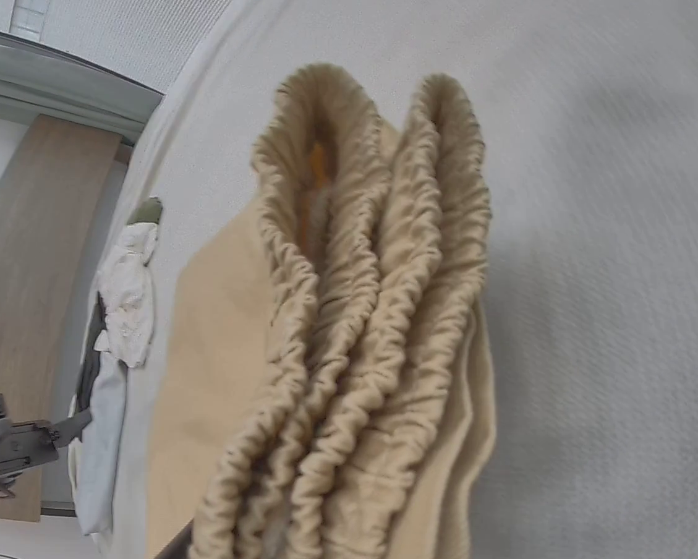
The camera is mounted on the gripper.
[request] Could you work out the distance between pixel (148, 251) and pixel (3, 247)? [centimeters] No need to be exact. Say it as you would aloud.
[reply] eighty-three centimetres
[request] Not the pixel distance, the real one: how far is pixel (58, 278) from pixel (510, 261)? [centimeters] No need to be exact. Say it as you would aloud.
[reply] one hundred nineteen centimetres
[request] What is the distance between the camera and pixel (68, 342)? [centimeters] No need to be exact. Say it as you would aloud.
[reply] seventy-three centimetres
[request] Straight-line distance, pixel (68, 342) to pixel (33, 205)? [centimeters] No need to be exact. Say it as you would aloud.
[reply] fifty-three centimetres
[request] Is pixel (148, 251) at a shallower depth than pixel (510, 261)? Return a boolean.
[reply] false
[request] Tell me the distance from the viewpoint to pixel (86, 306). [centimeters] No need to be exact. Say it as you would aloud.
[reply] eighty-two centimetres
[request] Camera distance of pixel (58, 278)? [centimeters] No need to be exact. Say it as you would aloud.
[reply] seventy-eight centimetres
